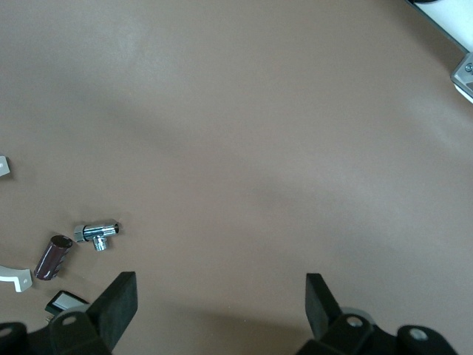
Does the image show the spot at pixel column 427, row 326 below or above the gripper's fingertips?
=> below
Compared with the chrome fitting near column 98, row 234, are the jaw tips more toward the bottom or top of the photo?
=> bottom
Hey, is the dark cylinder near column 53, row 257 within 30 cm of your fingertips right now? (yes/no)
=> no
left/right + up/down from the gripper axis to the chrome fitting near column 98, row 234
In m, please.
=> left: 0.192 m, down: 0.036 m
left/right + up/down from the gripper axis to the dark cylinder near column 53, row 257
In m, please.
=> left: 0.257 m, down: 0.070 m
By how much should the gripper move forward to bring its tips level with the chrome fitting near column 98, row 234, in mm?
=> 243 mm
